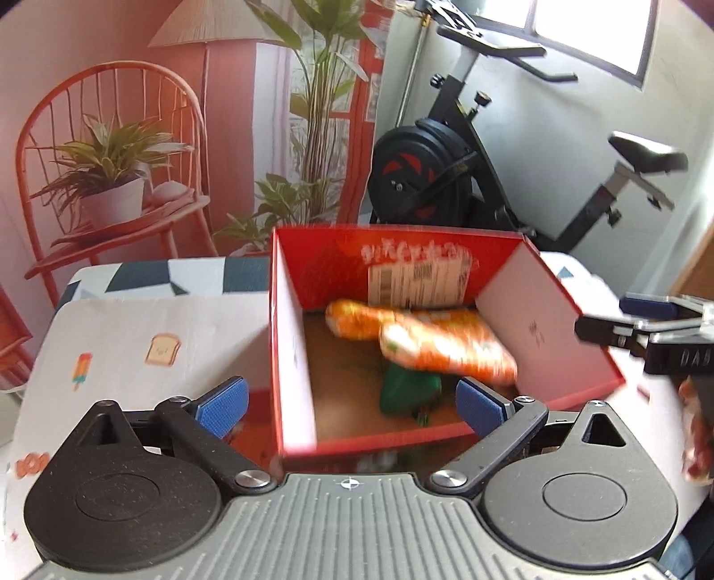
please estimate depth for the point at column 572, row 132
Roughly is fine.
86 cm
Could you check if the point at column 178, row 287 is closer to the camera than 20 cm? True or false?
false
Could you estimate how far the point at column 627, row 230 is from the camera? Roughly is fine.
84 cm
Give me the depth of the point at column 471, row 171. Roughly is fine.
99 cm
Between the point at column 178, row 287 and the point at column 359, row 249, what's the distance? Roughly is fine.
27 cm
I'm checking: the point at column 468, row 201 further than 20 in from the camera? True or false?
true
